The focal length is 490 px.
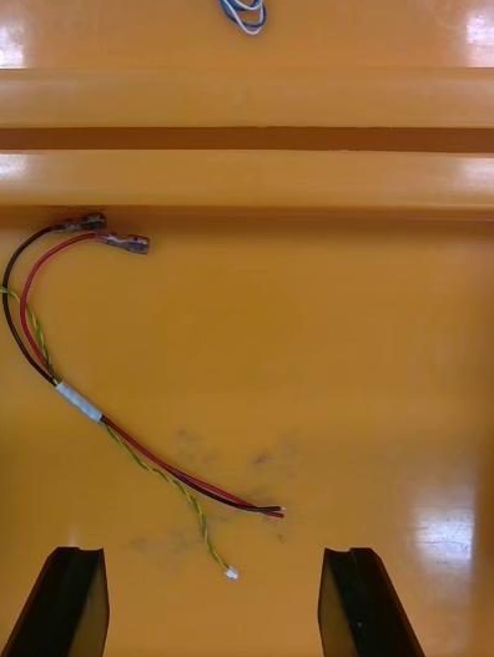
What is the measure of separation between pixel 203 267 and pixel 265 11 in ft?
0.322

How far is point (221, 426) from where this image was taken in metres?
0.221

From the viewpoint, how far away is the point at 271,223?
0.200 m

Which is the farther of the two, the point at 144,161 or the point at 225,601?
the point at 225,601

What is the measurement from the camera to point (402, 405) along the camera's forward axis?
222 millimetres

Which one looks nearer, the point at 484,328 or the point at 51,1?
the point at 51,1

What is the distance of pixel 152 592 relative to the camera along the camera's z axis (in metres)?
0.242

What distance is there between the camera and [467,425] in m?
0.226

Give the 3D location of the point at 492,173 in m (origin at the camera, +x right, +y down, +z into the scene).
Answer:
(0.066, -0.042, 0.136)

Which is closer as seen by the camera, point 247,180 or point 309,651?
point 247,180

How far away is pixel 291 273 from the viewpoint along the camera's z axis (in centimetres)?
20.5

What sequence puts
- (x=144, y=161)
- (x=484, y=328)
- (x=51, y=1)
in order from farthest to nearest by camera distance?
(x=484, y=328) → (x=51, y=1) → (x=144, y=161)

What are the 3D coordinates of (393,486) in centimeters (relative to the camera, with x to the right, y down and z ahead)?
(6.7, 7.3, 23.2)

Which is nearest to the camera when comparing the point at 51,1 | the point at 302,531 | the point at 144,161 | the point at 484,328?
the point at 144,161

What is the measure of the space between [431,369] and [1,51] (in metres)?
0.216

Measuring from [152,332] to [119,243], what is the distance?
4.0cm

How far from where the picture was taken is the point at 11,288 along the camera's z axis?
20.2 centimetres

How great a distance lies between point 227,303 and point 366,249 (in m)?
0.061

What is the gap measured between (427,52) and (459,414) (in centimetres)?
14.9

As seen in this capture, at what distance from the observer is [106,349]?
210 millimetres

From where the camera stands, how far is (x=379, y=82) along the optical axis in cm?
13.1

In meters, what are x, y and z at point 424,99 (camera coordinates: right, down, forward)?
(0.047, -0.061, 0.132)

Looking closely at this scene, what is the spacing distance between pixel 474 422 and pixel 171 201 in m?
0.170
